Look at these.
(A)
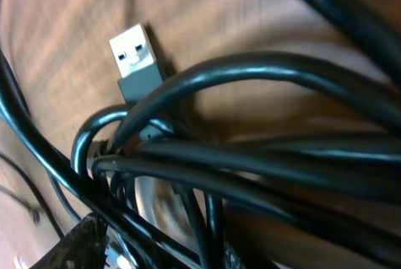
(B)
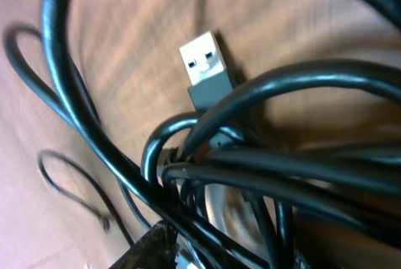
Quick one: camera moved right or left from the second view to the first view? right
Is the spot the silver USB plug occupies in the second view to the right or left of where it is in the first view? right
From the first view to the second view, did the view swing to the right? no
